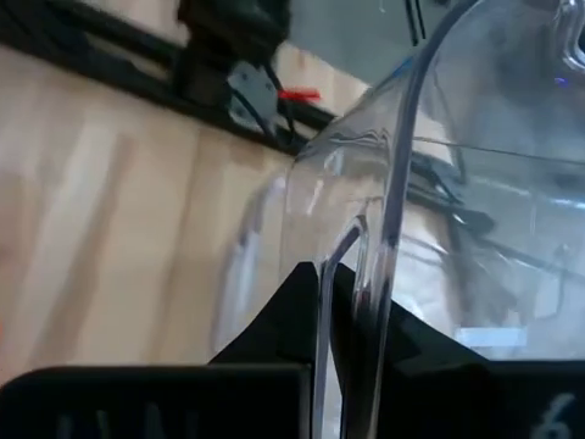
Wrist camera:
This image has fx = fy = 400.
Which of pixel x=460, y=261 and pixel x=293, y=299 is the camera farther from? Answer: pixel x=460, y=261
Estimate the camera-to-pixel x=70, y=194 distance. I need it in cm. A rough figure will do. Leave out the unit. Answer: 29
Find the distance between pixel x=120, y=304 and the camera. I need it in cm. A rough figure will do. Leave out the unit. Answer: 28
